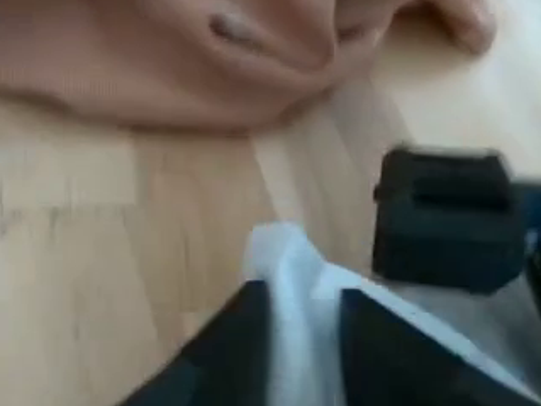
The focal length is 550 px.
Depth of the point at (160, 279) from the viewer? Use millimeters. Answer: 157 millimeters
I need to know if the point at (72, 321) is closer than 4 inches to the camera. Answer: no
